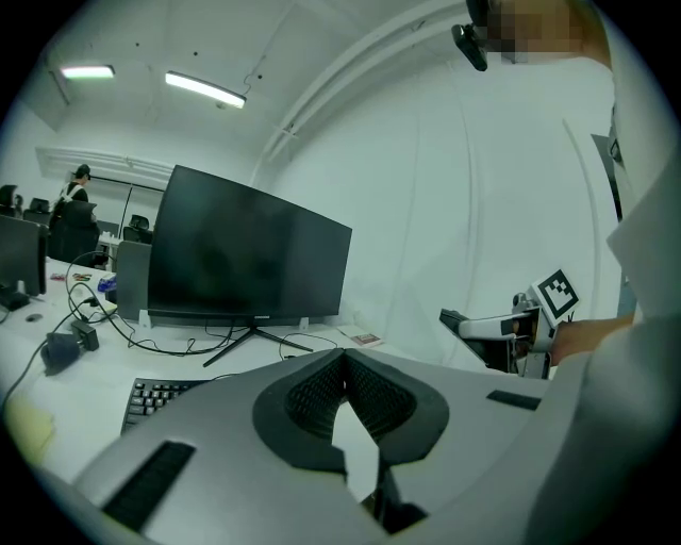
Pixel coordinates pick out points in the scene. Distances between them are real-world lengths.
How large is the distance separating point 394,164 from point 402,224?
1.389ft

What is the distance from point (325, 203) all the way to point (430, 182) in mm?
899

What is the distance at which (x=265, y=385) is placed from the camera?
0.061 m

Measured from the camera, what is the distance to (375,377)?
7.5 centimetres

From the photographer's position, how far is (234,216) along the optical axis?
1.139 feet

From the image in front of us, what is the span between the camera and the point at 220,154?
192.4 cm

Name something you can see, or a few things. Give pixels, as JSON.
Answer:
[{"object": "keyboard", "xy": [149, 395]}]

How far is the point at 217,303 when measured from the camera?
1.127 ft

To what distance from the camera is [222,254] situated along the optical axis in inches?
13.46

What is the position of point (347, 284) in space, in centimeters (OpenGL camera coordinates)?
(3.4, -7.5, -97.3)

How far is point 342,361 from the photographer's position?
0.098 metres

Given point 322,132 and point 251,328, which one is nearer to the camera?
point 251,328

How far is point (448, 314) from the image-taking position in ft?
0.712

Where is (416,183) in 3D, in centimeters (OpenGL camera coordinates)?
(38.4, 45.8, -72.2)

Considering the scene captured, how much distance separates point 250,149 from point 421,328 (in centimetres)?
347.6

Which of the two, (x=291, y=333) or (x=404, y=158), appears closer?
(x=291, y=333)

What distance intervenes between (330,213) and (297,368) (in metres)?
1.288

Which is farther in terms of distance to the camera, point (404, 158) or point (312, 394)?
point (404, 158)
